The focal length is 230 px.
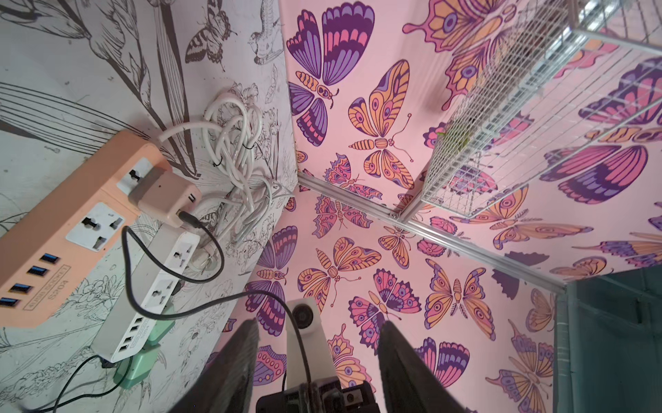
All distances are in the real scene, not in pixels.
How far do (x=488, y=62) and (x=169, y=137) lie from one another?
1.503 feet

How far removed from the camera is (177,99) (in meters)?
0.263

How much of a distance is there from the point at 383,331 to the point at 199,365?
0.690 m

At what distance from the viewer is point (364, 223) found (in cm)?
83.5

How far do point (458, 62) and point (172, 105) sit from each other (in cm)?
41.9

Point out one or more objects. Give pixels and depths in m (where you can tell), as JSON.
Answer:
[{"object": "black cable", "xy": [128, 273]}, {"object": "pink adapter", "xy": [164, 194], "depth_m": 0.215}]

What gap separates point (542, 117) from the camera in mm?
385

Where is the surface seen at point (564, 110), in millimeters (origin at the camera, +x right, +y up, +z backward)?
(389, 137, -368)

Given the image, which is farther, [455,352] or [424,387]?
[455,352]

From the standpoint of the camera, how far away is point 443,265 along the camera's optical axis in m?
0.782

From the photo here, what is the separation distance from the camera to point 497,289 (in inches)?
29.83

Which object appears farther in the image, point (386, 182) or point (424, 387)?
point (386, 182)

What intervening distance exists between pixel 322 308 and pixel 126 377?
499 millimetres

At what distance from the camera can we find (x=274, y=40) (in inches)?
15.81

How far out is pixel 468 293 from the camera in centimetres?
75.0

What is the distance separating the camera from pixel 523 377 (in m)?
0.667

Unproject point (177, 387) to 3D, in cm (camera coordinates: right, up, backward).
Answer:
(-32.1, -39.2, -52.2)

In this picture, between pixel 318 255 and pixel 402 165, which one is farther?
pixel 318 255
